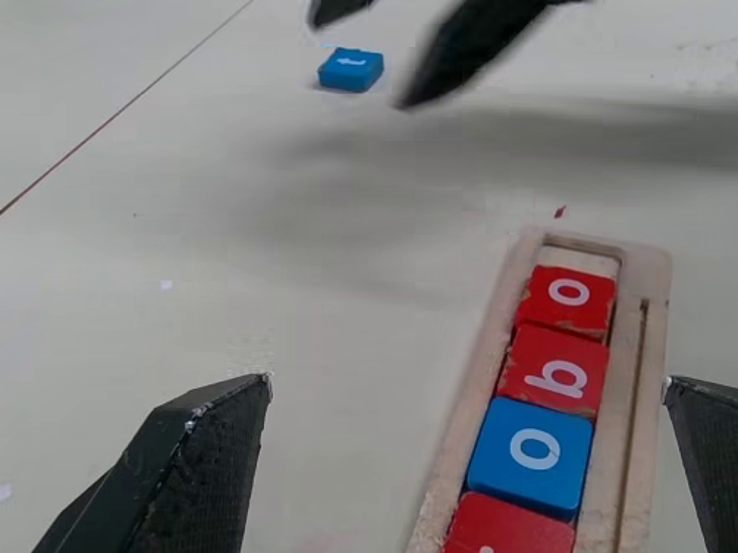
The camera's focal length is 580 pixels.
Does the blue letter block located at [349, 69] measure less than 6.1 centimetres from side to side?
Yes

